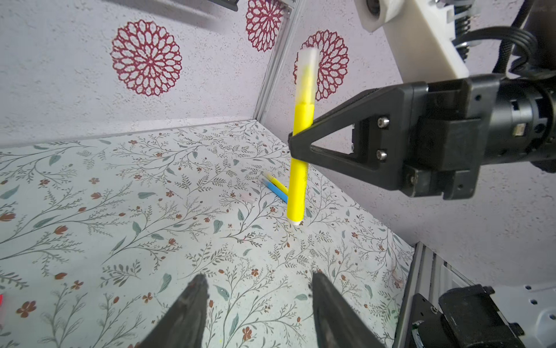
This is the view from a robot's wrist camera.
<question>How do pixel <493, 90> and pixel <352, 48> compare, which is closer to the camera? Format: JSON</question>
<answer>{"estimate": "pixel <493, 90>"}</answer>
<question>If I'm looking through this camera, how far away is pixel <428, 49>? Give it in cm. Format: JSON</question>
<answer>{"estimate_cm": 12.6}</answer>
<question>Depth reading at the blue pen at pixel <275, 191>? Give it in cm. Format: JSON</question>
<answer>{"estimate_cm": 53.9}</answer>
<question>Range to pixel <297, 176>? Give it in cm. Format: JSON</question>
<answer>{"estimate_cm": 17.0}</answer>
<question>Farther one, pixel <160, 267> or pixel <194, 61>? Format: JSON</question>
<answer>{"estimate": "pixel <194, 61>"}</answer>
